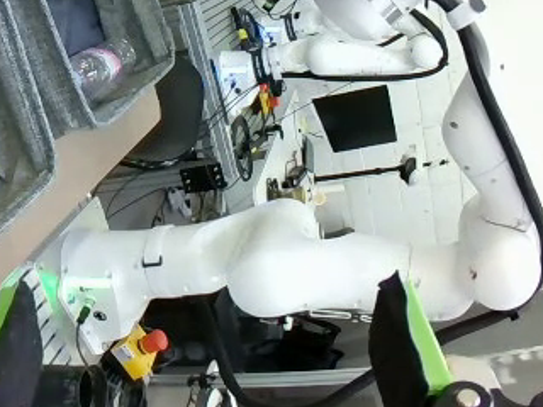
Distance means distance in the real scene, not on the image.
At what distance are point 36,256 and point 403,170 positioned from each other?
2413 millimetres

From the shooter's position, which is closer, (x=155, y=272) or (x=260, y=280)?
(x=260, y=280)

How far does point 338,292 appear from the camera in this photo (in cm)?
84.1

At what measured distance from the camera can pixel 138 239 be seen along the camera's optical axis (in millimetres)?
942

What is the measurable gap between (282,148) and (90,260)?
1602mm

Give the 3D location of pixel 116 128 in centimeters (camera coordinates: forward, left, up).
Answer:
(88.7, 22.9, 11.1)

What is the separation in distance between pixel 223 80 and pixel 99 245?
42.99 inches

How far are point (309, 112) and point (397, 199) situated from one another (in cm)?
88.0

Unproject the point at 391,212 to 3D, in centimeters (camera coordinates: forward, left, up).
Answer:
(369.9, -72.7, -6.4)

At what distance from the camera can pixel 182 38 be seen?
1.90 metres

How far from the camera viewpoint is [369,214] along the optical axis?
373.4 centimetres

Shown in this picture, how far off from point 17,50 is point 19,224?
202 mm

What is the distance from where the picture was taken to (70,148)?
753 millimetres

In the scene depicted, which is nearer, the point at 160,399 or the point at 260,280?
the point at 260,280

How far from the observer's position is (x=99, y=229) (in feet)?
3.33

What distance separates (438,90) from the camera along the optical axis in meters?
3.32

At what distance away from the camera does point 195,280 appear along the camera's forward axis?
3.011 ft

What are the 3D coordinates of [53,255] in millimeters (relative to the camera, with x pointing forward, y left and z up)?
(928, 340, -86)

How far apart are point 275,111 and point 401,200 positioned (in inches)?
54.90

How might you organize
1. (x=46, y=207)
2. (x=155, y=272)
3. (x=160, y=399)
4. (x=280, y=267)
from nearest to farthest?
(x=46, y=207)
(x=280, y=267)
(x=155, y=272)
(x=160, y=399)

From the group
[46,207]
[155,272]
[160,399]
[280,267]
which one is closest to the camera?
[46,207]

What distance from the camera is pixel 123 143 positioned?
910mm

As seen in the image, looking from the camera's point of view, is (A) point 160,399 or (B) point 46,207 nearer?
(B) point 46,207
